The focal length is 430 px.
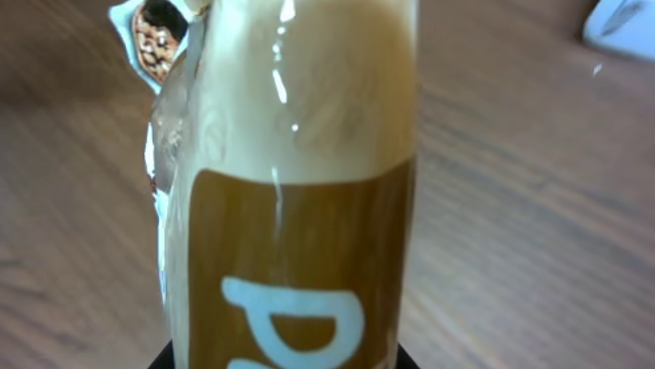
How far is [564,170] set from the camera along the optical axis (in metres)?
0.280

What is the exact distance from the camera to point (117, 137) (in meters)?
0.305

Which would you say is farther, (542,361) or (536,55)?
(536,55)

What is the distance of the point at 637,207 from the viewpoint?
0.271 m

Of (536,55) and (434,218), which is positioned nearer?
(434,218)

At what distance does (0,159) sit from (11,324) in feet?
0.406

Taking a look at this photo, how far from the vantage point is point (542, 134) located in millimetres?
288

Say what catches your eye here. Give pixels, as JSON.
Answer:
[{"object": "bag", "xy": [284, 197]}]

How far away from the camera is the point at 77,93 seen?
0.319 metres

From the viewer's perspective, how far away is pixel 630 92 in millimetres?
294

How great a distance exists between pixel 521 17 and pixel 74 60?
345mm

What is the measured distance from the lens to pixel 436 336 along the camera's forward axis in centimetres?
25.5

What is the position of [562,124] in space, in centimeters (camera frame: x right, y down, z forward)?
(15.2, -3.9, 29.0)

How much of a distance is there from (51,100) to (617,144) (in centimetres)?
40.3

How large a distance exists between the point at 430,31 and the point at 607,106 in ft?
0.413

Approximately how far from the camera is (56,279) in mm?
276

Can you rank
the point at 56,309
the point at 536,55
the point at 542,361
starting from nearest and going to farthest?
the point at 542,361 → the point at 56,309 → the point at 536,55

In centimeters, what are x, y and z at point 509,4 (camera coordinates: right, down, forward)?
(13.3, -13.2, 32.0)
